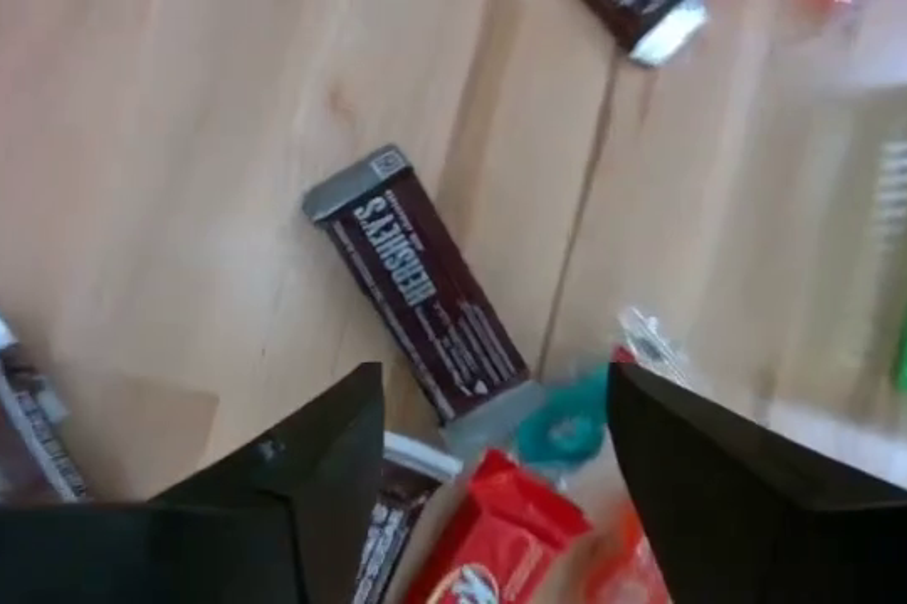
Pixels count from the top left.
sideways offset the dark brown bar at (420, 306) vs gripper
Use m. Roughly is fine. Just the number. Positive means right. -0.02
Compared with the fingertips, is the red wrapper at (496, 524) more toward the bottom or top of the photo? bottom
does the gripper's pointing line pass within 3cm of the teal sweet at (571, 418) no
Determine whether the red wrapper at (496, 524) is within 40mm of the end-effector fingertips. no
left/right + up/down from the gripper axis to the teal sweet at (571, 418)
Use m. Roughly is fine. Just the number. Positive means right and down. (0.02, 0.04)
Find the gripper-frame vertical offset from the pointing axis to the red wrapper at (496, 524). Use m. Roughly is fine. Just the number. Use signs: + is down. 0.06
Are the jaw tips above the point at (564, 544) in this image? yes
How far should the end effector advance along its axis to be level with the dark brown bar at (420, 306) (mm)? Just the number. 46
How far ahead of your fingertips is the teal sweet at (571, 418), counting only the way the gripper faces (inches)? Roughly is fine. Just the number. 2
